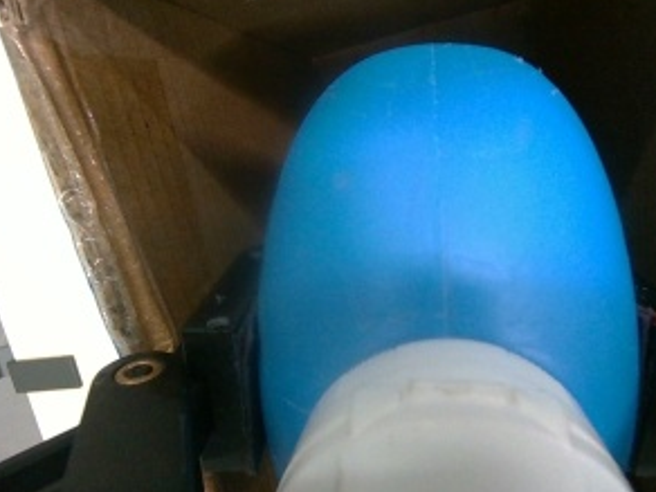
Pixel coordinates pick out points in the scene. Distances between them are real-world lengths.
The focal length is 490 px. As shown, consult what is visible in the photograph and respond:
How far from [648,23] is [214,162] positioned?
9.3cm

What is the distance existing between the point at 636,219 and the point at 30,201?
0.975 ft

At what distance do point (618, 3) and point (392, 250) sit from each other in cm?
9.2

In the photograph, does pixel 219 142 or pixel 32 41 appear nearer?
pixel 32 41

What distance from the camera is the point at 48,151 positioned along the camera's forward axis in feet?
0.220

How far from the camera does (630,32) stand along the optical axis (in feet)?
0.333

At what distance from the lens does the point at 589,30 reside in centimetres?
12.8

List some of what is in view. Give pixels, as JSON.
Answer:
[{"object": "white ribbed collar", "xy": [450, 436]}]

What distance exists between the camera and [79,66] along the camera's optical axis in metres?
0.071

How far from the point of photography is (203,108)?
103 millimetres

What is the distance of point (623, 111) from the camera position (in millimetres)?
108

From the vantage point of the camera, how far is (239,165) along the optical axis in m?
0.115

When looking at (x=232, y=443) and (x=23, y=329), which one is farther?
(x=23, y=329)

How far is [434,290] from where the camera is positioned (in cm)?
6.2

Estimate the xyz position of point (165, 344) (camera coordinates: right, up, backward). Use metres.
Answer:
(-0.023, -0.014, -0.072)

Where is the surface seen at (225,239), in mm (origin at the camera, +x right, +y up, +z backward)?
(-19, 1, -97)

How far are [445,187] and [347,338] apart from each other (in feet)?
0.079

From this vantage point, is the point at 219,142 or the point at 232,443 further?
the point at 219,142
